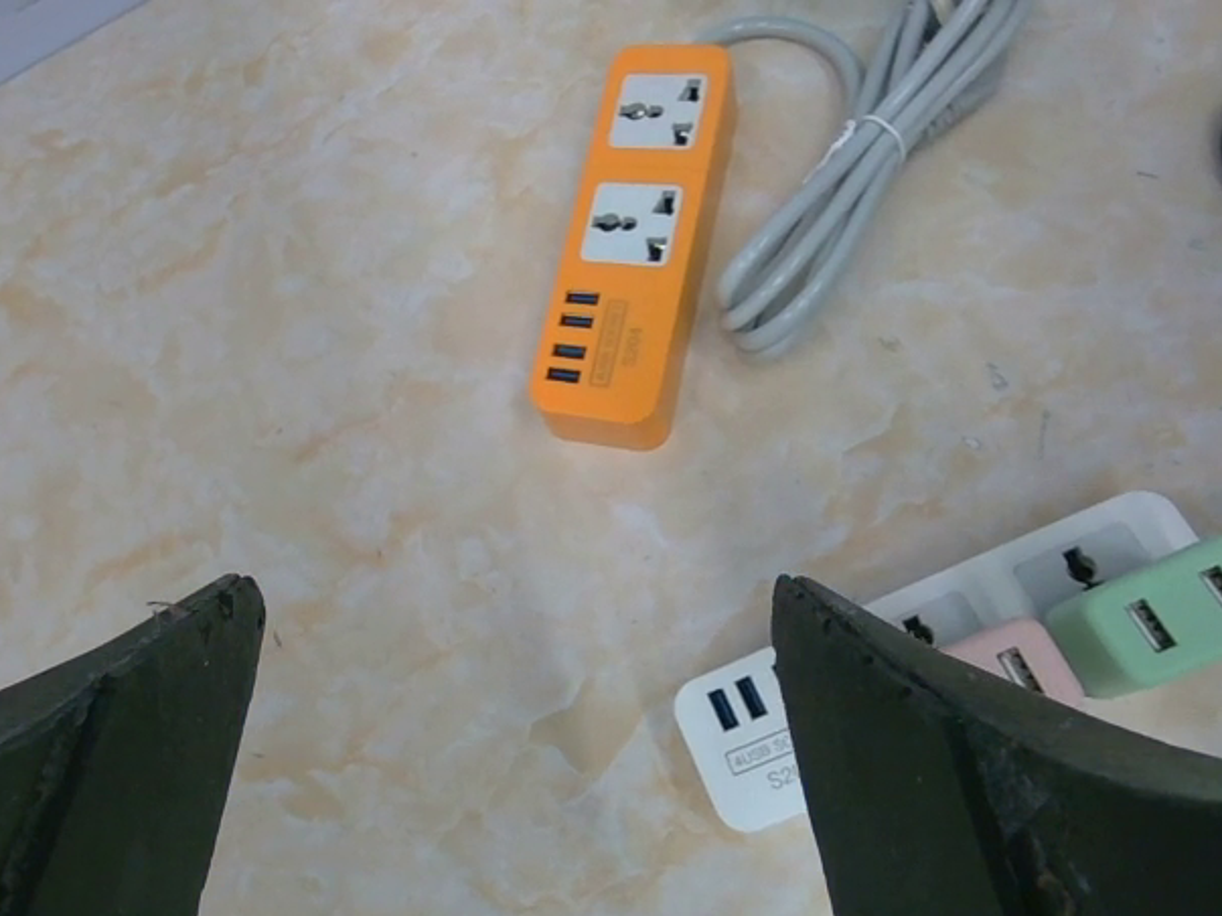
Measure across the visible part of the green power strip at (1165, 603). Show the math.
Real size ~ 2.5 cm
Edges: (1149, 566), (1195, 670)
Size in pixels = sqrt((1195 - 1149)**2 + (670 - 566)**2) = 114 px
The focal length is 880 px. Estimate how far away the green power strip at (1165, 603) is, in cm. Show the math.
Distance from the camera = focal length * real size / size in pixels = 880 * 2.5 / 114 = 19.3 cm
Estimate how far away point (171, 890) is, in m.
0.11
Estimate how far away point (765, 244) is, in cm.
29.1
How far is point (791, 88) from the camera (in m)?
0.36
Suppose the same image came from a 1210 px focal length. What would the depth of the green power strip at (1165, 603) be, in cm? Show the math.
Distance from the camera = focal length * real size / size in pixels = 1210 * 2.5 / 114 = 26.5 cm
